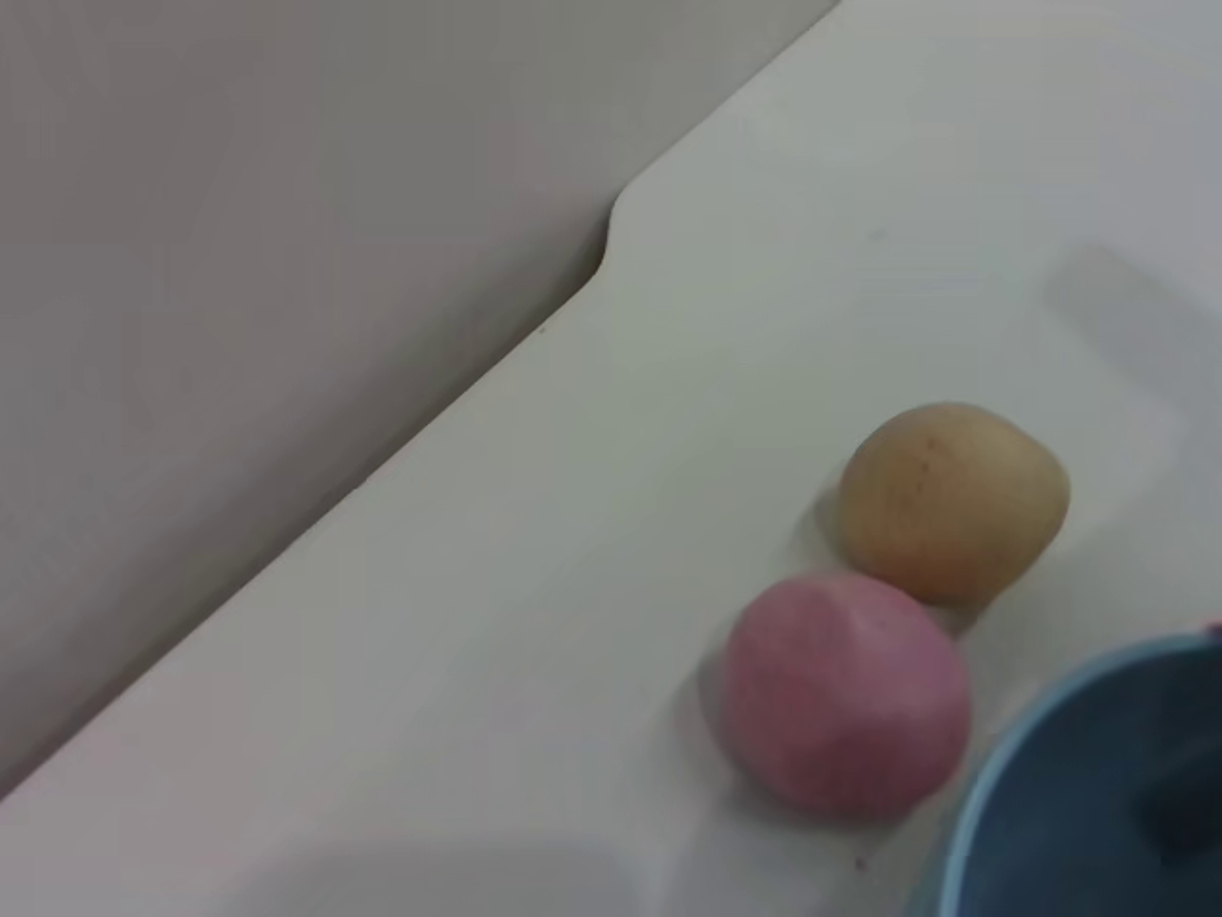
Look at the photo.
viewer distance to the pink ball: 285mm
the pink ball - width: 62mm
